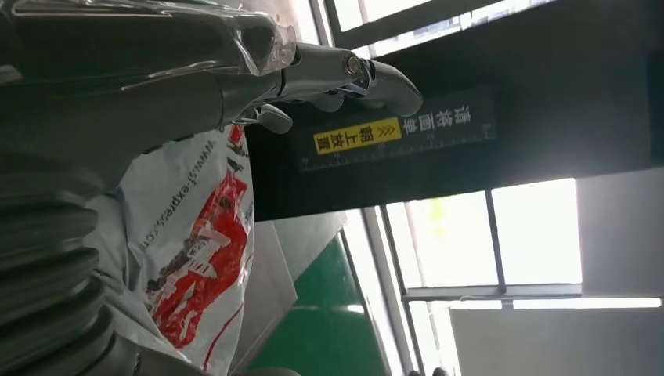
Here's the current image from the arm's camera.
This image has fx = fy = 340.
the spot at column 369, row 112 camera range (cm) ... 31.9
